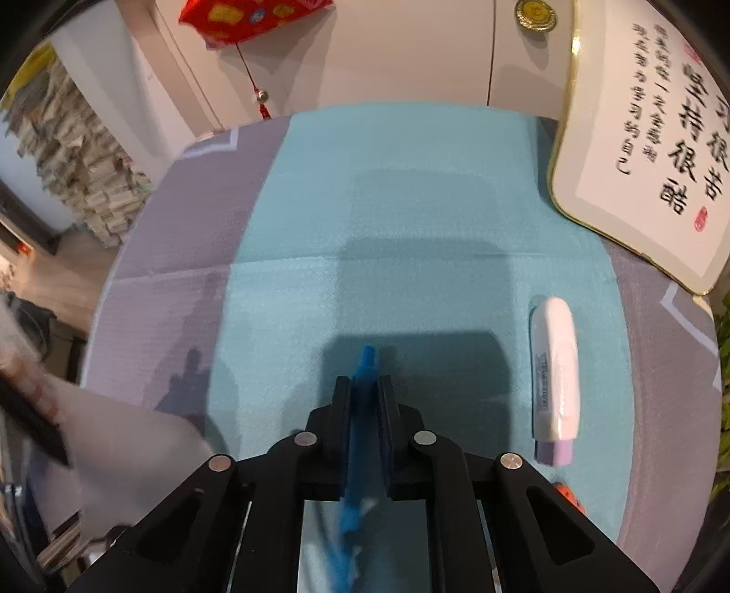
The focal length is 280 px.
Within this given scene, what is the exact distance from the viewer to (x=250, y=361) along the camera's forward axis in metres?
0.14

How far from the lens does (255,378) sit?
139mm

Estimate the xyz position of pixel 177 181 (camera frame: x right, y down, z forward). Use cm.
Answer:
(-20.2, -14.2, 23.3)

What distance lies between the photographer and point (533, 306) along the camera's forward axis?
131mm

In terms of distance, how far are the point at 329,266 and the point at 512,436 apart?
13.2 centimetres

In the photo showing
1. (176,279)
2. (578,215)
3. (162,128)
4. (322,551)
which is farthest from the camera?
(162,128)

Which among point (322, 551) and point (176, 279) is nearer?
point (322, 551)

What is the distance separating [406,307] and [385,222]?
57 mm

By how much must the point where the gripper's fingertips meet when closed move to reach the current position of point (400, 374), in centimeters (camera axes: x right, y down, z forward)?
(1.6, -0.7, 0.1)

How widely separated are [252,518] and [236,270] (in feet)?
0.50

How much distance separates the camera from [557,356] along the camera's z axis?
0.10 m

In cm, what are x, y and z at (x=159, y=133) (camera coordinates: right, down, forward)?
(-41.7, -36.3, 37.4)

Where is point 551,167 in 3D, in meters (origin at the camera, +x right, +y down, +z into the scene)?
(0.119, -0.091, 0.131)

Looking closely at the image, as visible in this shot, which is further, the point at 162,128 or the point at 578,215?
the point at 162,128

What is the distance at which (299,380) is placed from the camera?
13.6 centimetres

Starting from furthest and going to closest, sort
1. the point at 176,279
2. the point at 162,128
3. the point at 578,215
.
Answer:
the point at 162,128, the point at 176,279, the point at 578,215

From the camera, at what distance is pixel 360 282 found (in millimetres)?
151

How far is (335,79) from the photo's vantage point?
0.35 m

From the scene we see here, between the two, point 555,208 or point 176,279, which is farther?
point 176,279

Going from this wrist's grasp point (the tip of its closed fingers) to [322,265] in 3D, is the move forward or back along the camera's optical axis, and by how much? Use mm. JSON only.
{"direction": "forward", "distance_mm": 29}

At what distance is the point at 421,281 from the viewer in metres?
0.15

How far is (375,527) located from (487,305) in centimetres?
12.4

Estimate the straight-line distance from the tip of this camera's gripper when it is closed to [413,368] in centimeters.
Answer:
2.5

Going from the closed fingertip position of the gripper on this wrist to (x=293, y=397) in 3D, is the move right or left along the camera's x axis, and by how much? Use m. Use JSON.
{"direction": "left", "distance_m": 0.036}

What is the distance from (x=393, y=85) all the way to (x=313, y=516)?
532mm

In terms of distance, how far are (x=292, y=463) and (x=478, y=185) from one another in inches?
7.40

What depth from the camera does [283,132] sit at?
0.746ft
